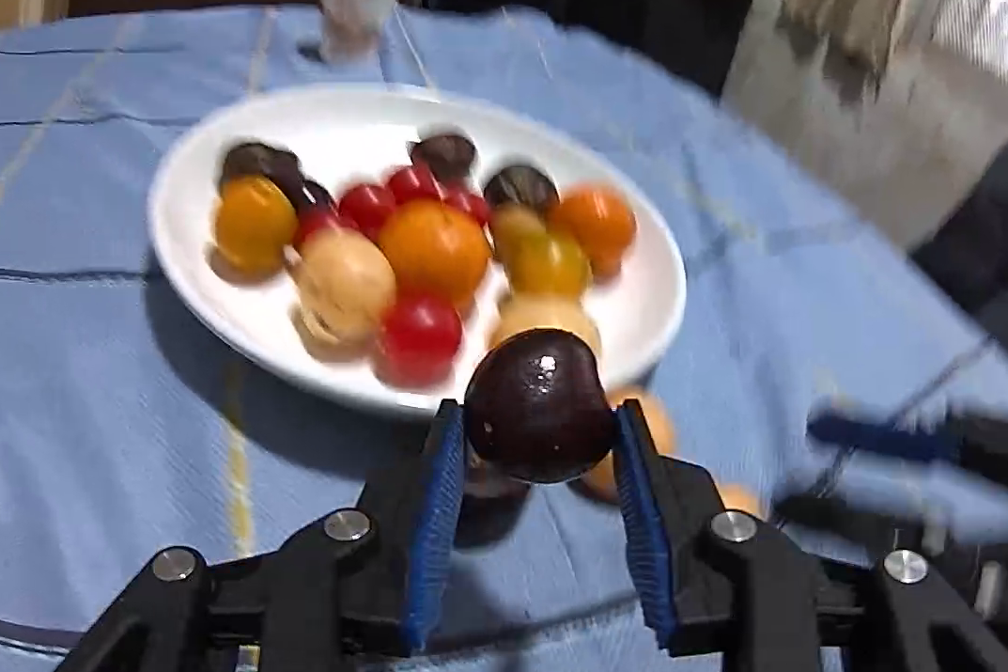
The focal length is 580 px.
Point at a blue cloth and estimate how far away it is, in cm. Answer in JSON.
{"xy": [78, 446], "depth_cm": 14.4}
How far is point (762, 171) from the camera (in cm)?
51.0
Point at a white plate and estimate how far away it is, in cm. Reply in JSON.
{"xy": [349, 132], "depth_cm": 32.9}
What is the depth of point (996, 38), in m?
1.120
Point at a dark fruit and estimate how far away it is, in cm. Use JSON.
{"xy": [537, 417], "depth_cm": 11.0}
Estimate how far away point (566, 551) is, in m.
0.179
